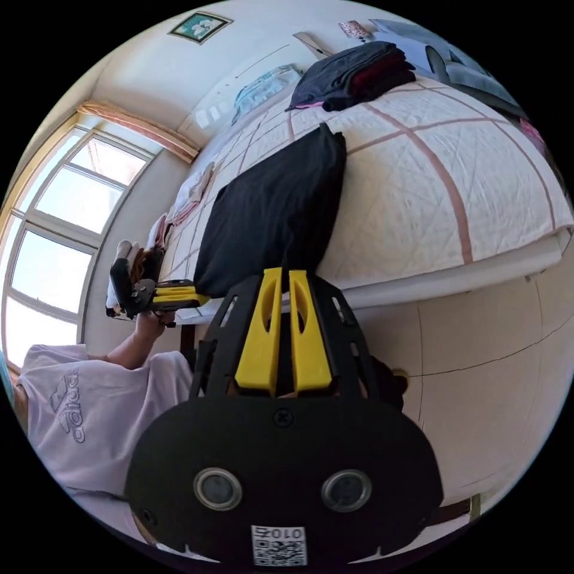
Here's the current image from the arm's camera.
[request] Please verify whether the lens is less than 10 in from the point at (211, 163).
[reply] No.
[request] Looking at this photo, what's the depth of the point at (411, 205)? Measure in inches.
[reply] Approximately 5.0 in.
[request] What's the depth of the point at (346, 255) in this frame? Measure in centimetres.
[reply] 18.4 cm from the camera.
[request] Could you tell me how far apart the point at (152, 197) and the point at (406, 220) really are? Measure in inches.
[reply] ~79.9 in
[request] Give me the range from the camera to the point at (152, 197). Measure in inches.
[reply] 47.0 in from the camera.
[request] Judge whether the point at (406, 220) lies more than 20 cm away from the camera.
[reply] No.
